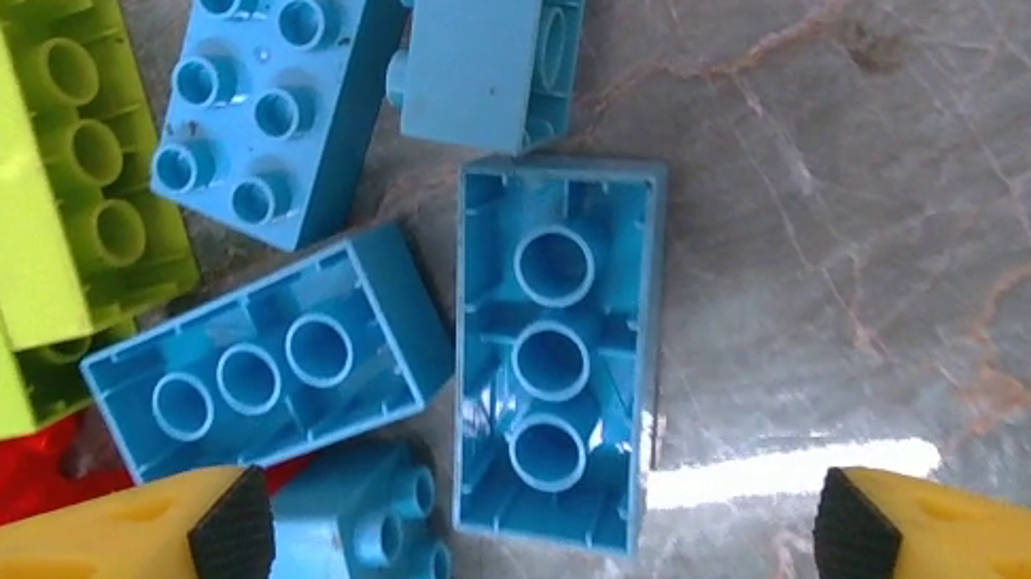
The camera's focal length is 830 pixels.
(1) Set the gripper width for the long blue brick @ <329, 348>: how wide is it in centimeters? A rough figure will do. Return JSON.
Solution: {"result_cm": 3}
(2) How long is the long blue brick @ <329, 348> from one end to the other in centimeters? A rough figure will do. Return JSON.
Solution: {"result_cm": 7}
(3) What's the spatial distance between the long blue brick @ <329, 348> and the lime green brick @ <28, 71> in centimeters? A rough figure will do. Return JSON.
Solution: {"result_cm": 7}
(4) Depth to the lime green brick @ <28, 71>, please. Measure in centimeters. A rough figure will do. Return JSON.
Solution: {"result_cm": 15}
